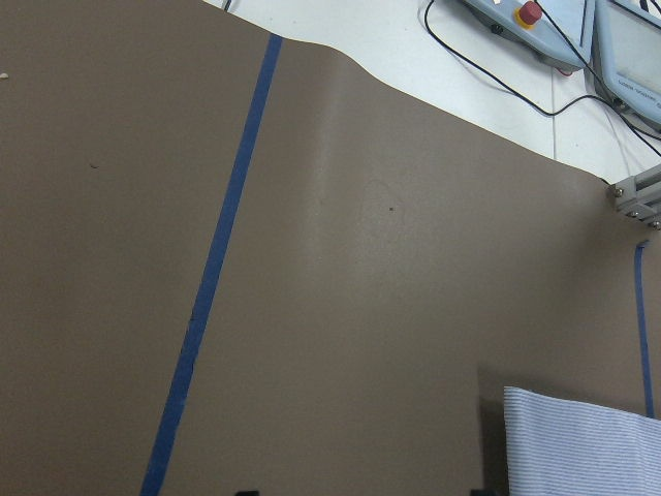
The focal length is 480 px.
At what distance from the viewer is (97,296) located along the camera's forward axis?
0.904 feet

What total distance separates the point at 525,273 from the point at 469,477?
17.5 centimetres

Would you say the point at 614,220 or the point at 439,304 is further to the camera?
the point at 614,220

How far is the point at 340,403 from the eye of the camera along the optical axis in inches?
12.34

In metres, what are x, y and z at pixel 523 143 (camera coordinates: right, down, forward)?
(0.253, -0.142, 0.632)

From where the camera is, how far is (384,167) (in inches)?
15.25

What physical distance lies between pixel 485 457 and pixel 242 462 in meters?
0.178

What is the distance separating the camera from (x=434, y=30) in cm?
62.9

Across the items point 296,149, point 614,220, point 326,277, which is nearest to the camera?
point 326,277

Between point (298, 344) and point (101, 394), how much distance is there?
118 millimetres

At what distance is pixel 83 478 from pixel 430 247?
274 millimetres

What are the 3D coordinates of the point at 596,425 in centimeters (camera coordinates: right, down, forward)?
(20.8, 13.7, 37.5)

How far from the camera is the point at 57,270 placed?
10.67 inches

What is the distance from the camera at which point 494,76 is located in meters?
0.648

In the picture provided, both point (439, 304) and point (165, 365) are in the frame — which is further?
point (439, 304)

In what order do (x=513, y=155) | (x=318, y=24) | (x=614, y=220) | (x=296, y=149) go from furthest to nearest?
(x=318, y=24) → (x=614, y=220) → (x=513, y=155) → (x=296, y=149)

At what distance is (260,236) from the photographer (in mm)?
326

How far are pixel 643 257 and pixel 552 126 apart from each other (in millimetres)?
255

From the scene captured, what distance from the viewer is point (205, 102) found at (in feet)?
1.117

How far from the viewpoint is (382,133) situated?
0.397m

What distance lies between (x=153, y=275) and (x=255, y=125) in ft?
0.436

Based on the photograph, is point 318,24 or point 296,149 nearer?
point 296,149

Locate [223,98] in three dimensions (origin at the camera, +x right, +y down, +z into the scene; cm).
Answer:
(-7.8, -11.0, 34.8)
